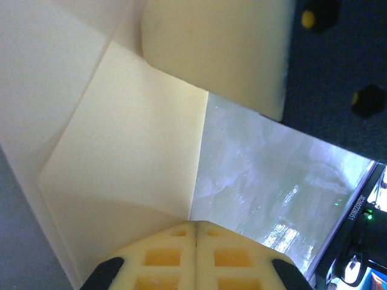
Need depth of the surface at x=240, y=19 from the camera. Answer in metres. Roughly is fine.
The depth of the surface at x=240, y=19 is 0.04 m.

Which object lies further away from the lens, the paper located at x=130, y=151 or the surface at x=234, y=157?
When the paper located at x=130, y=151 and the surface at x=234, y=157 are compared by camera distance, the farther is the surface at x=234, y=157.

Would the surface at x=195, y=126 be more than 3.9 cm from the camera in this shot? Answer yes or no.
Yes

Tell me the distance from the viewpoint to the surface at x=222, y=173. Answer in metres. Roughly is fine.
In camera coordinates, the surface at x=222, y=173 has a depth of 0.10 m.

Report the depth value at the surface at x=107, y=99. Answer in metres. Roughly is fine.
The distance between the lens and the surface at x=107, y=99 is 0.06 m.

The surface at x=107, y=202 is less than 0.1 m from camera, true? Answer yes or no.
Yes

